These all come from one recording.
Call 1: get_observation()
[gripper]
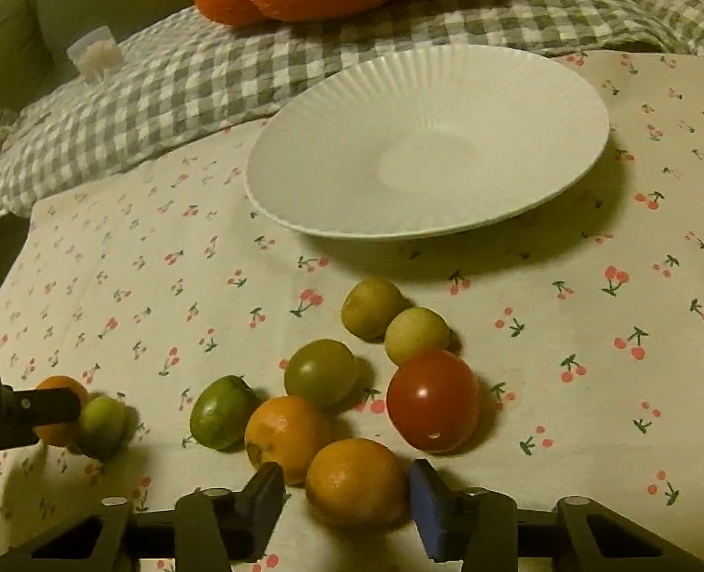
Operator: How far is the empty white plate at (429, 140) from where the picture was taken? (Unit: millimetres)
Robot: 298 mm
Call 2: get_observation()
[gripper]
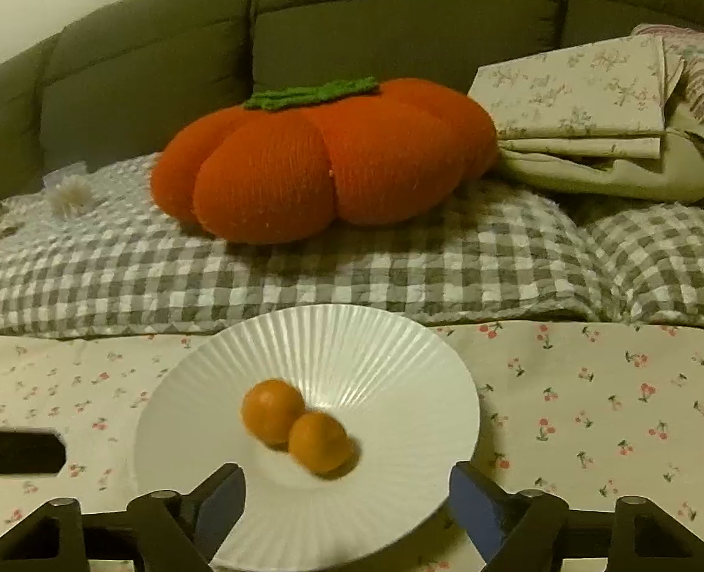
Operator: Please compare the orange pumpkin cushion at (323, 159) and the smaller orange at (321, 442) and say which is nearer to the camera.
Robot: the smaller orange
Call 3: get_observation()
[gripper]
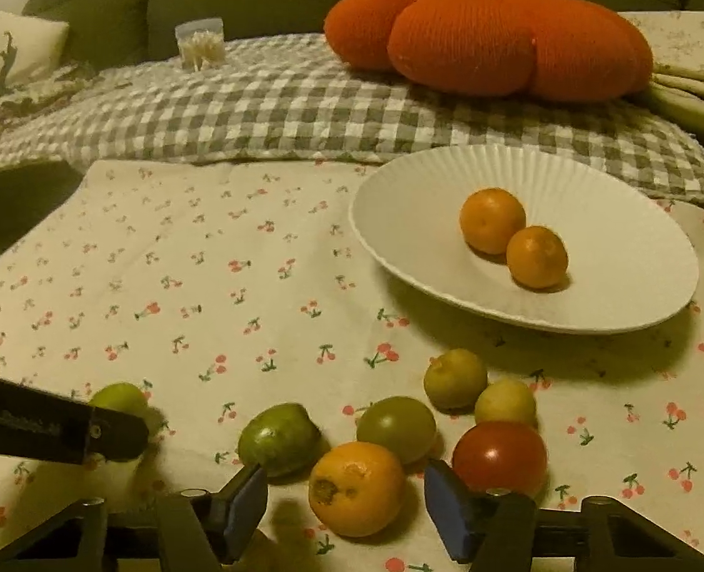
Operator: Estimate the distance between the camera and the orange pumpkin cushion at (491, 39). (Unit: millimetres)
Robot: 345 mm
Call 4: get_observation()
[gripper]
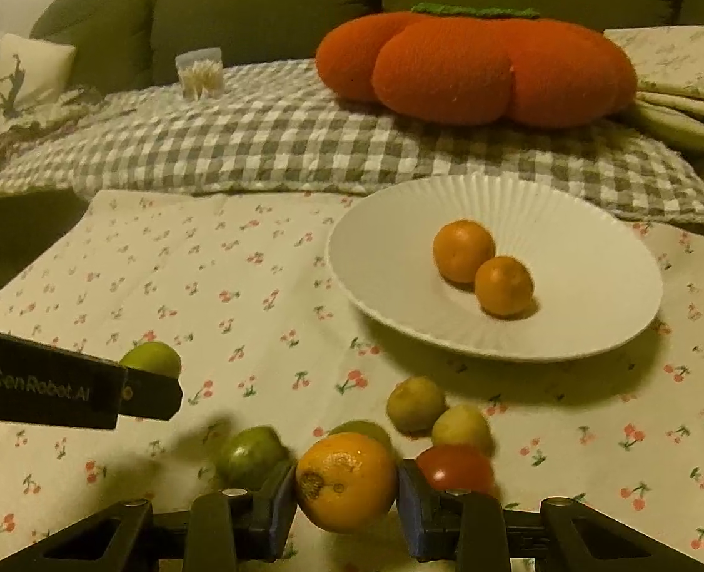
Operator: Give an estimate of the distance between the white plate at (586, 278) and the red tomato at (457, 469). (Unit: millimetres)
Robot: 185 mm
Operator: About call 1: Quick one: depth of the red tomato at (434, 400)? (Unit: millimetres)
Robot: 155 mm
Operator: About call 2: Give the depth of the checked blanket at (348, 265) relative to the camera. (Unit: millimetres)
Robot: 404 mm
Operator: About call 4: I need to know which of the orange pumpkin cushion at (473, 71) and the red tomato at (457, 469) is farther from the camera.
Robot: the orange pumpkin cushion
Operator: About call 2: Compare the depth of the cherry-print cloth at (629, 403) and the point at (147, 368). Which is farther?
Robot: the point at (147, 368)
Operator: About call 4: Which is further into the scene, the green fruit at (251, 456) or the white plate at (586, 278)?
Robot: the white plate
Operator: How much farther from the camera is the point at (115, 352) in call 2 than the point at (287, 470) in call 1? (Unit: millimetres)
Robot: 248 mm
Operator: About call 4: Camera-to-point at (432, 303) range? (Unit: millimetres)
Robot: 282 mm
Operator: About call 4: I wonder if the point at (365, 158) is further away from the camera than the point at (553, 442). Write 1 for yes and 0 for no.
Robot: 1
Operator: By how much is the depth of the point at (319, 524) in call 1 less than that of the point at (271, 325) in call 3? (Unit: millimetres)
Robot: 87 mm
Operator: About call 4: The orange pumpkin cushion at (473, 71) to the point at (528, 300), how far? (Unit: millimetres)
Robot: 223 mm
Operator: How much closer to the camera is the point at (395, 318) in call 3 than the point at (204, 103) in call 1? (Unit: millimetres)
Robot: 152 mm
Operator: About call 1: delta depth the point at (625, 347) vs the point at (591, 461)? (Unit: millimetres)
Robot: 25 mm
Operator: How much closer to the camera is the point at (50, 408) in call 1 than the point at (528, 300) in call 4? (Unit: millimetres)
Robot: 74 mm
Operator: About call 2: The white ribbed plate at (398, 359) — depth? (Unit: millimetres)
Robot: 312 mm
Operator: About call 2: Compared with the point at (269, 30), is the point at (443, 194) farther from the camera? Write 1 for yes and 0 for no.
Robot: 0
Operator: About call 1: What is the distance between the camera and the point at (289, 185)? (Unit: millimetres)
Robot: 266 mm
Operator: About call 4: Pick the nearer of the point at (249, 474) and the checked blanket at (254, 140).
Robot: the point at (249, 474)
